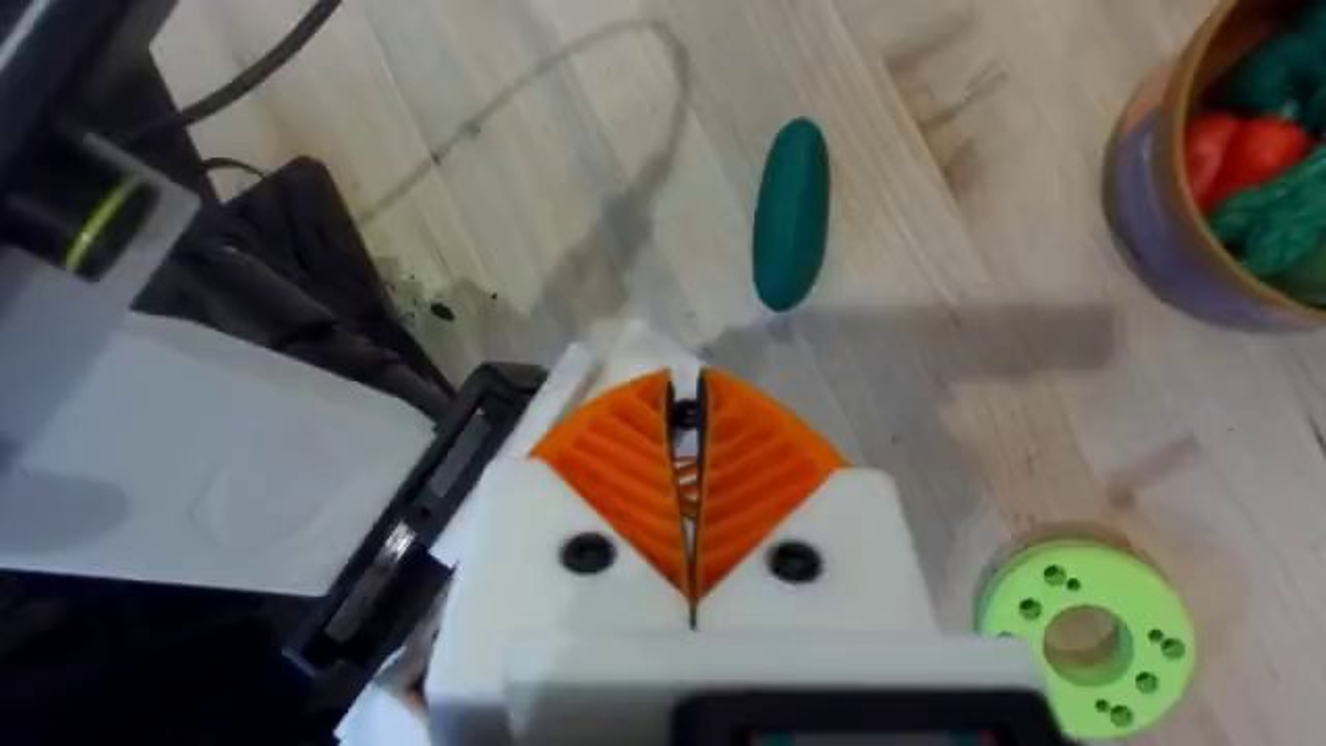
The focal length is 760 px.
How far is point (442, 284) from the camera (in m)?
0.418
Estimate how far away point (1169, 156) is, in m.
0.261
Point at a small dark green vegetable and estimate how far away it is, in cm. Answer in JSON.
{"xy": [794, 183], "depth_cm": 34.9}
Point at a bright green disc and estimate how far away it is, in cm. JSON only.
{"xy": [1115, 684], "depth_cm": 34.0}
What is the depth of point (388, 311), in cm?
42.1
